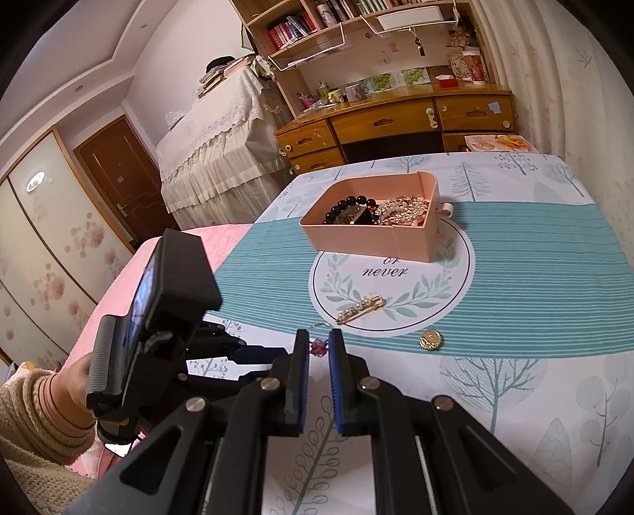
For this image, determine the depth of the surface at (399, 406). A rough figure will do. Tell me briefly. The surface at (399, 406) appears at a camera distance of 7cm.
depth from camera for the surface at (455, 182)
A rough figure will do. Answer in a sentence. Looking through the camera, the surface at (455, 182) is about 33cm away.
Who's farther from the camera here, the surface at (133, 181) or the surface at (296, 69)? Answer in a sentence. Between the surface at (133, 181) and the surface at (296, 69), the more distant from the lens is the surface at (133, 181).
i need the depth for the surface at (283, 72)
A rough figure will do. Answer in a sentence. The range from the camera to the surface at (283, 72) is 109cm.
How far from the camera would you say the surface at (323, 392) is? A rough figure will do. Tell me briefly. From the lens, the surface at (323, 392) is about 20cm away.
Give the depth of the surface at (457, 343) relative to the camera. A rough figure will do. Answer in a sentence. The picture puts the surface at (457, 343) at a depth of 18cm.
